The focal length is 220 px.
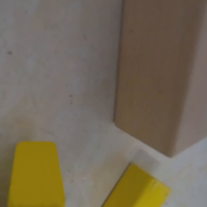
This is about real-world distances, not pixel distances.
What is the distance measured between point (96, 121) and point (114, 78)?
19 mm

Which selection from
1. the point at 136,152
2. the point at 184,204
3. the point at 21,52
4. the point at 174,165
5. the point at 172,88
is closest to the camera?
the point at 21,52

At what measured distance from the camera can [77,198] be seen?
112 mm

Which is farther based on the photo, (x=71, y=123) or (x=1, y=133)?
(x=71, y=123)

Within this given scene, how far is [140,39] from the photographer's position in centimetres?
8.6

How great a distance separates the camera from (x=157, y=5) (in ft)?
0.26

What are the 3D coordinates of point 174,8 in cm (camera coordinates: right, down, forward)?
(2.0, -2.7, 7.6)

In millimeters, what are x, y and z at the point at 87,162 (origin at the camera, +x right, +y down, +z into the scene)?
(-9, 26, 107)

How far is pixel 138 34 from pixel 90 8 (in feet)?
0.07

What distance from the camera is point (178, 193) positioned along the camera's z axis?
20.2cm

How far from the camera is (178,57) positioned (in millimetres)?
80

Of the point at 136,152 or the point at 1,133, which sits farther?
the point at 136,152

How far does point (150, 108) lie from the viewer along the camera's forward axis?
0.09 metres

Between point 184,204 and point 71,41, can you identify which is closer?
point 71,41

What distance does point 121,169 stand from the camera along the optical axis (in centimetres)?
13.1

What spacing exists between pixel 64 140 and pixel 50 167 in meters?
0.03

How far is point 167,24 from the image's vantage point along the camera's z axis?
0.257 ft

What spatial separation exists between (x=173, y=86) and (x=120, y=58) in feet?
0.07

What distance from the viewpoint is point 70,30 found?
0.239 feet

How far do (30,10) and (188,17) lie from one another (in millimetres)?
47

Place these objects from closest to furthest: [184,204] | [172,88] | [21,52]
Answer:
[21,52]
[172,88]
[184,204]

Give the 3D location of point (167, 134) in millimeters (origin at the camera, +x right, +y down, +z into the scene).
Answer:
(21, 10, 90)

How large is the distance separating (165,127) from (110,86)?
2.5 cm
